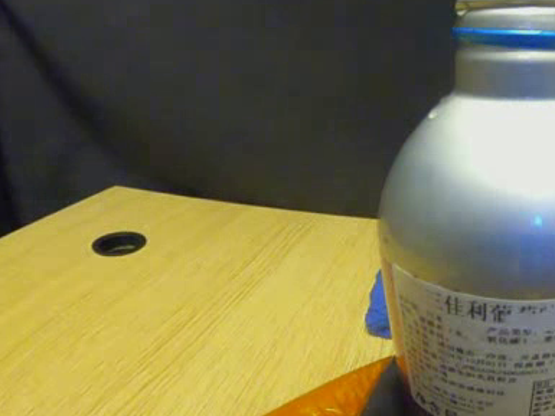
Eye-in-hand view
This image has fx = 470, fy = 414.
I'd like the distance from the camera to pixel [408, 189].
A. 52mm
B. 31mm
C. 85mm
C.
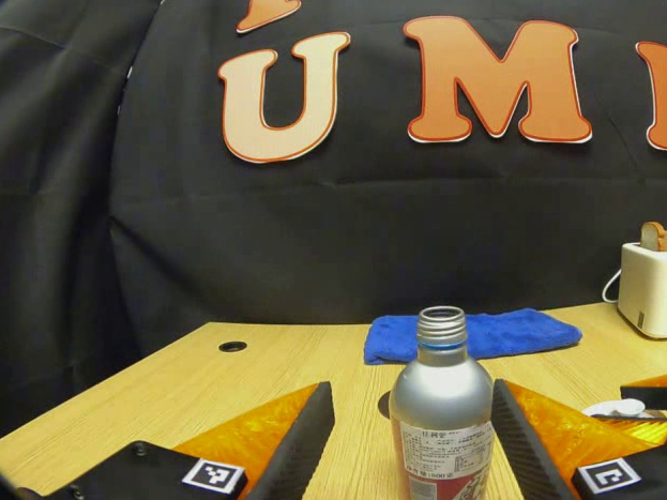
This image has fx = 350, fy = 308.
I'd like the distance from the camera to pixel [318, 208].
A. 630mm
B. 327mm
A.
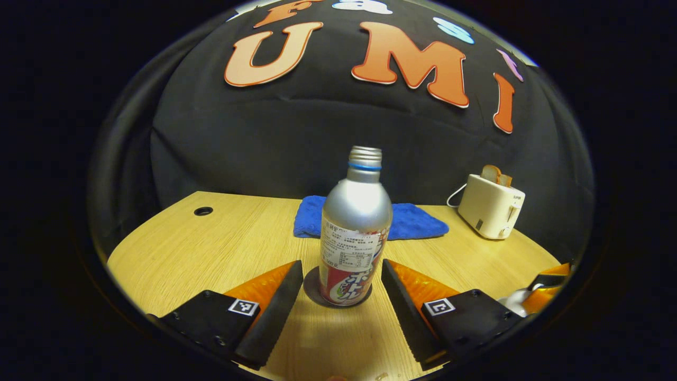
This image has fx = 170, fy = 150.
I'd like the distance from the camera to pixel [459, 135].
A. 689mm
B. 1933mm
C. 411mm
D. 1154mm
C.
